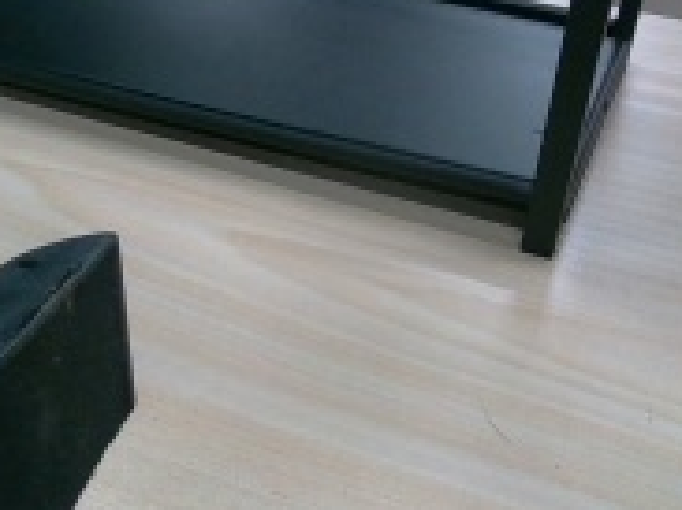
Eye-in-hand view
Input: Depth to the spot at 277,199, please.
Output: It's roughly 30.1 centimetres from the lens.
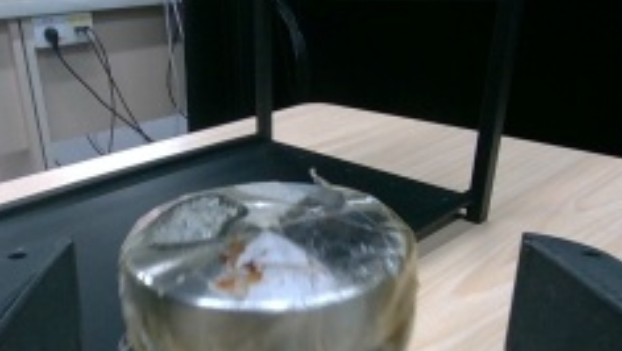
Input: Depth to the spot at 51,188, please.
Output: It's roughly 41.2 centimetres from the lens.
